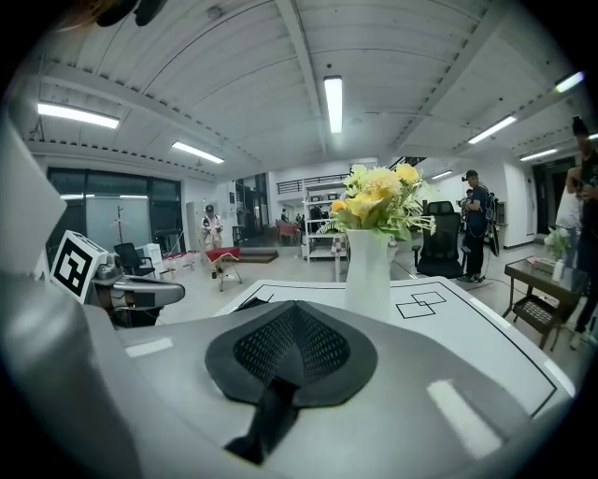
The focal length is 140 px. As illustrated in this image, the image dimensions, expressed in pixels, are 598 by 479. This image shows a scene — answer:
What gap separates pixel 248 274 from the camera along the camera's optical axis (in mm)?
2836

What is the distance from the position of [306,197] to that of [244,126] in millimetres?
2084

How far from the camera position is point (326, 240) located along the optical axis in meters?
4.572

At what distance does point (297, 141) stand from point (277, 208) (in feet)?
8.406

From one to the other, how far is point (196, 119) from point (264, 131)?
51.35 inches

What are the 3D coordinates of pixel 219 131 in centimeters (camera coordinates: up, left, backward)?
(199.7, 153.3, -213.7)

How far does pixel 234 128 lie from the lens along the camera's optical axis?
2165 mm

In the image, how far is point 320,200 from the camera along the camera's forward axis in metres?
3.358

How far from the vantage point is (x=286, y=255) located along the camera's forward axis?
4132 mm

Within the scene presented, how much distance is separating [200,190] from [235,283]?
134.21 inches

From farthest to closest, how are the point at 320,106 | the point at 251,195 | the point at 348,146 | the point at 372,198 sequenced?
the point at 251,195 > the point at 348,146 > the point at 320,106 > the point at 372,198

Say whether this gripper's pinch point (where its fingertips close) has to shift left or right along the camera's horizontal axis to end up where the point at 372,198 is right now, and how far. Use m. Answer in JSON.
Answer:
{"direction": "right", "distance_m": 0.110}

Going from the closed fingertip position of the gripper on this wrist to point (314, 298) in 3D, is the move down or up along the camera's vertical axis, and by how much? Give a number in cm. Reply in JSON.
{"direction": "down", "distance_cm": 15.7}

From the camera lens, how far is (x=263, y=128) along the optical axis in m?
2.333

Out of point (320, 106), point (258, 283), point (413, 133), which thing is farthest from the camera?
point (413, 133)

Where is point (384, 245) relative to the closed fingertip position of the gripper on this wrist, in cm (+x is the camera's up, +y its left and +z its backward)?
(3.7, -13.8, -8.9)

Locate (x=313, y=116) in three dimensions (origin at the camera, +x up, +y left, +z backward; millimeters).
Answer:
(2126, -268, -2080)

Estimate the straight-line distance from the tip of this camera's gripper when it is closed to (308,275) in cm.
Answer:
260.4

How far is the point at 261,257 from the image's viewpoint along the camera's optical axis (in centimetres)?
375.0

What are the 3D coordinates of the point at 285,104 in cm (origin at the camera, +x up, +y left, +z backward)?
(205.8, 20.6, -173.8)

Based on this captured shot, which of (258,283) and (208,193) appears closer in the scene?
(258,283)

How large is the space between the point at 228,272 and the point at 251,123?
10.129 feet

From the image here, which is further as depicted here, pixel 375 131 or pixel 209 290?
pixel 375 131

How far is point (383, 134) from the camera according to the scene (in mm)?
2564

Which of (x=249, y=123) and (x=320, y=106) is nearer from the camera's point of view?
(x=320, y=106)

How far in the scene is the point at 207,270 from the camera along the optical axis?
305.1cm

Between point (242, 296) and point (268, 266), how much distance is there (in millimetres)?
2924
